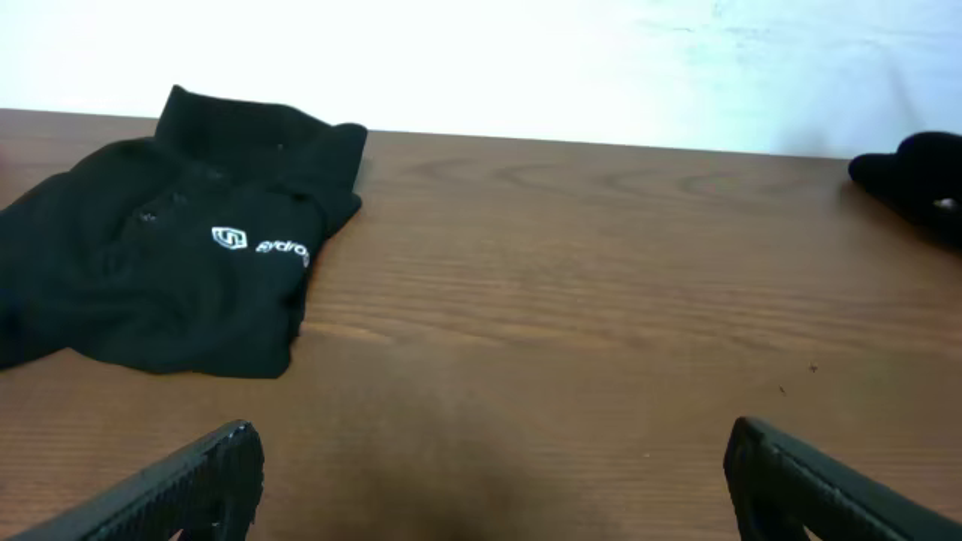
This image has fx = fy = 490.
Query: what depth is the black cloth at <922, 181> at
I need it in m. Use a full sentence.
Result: From where the picture was taken, the black cloth at <922, 181> is about 0.503 m away.
